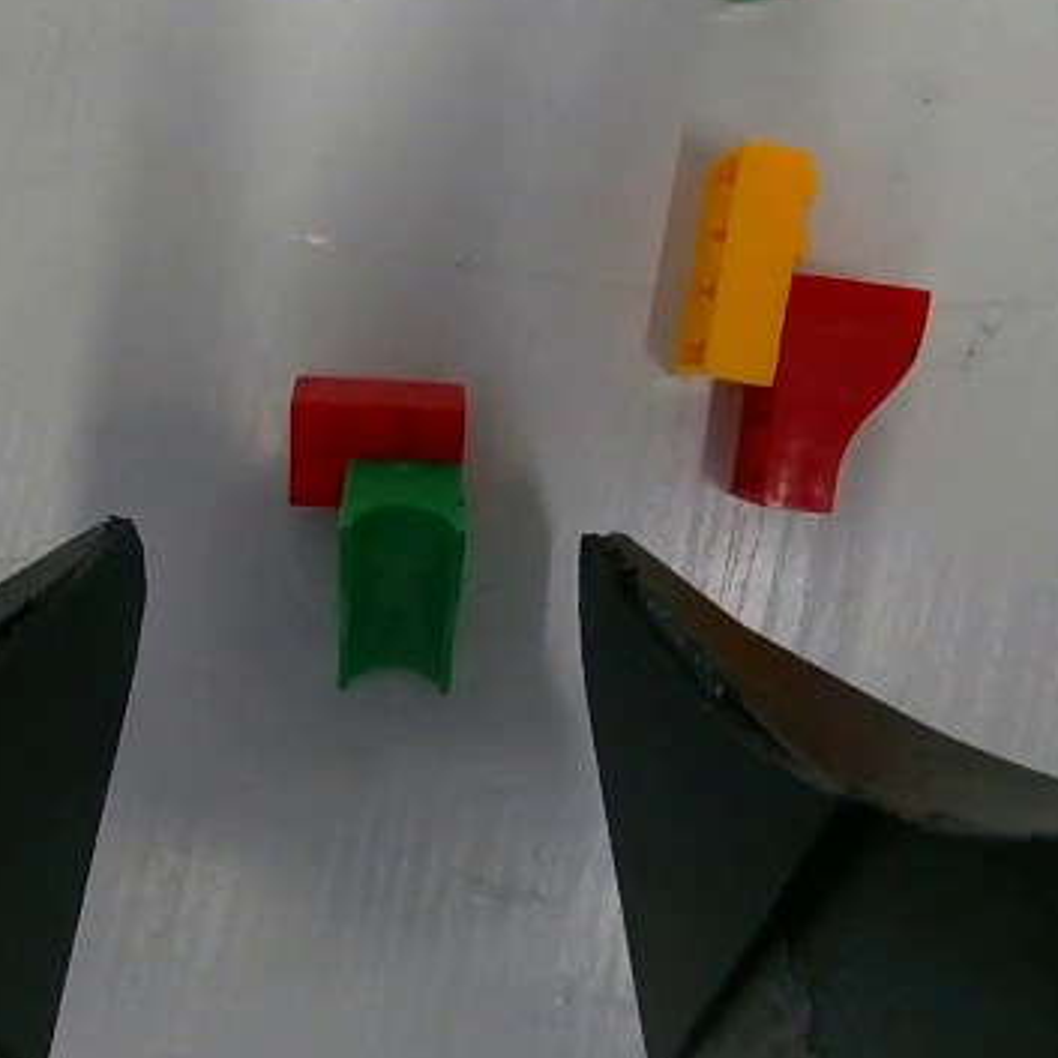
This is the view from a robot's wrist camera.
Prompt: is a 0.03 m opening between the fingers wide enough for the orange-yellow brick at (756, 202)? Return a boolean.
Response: true

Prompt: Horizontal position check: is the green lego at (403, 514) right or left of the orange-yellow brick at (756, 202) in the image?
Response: left

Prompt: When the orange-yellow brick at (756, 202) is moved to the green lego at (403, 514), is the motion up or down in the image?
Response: down

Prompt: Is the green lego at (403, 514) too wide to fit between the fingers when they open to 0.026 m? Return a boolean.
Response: false

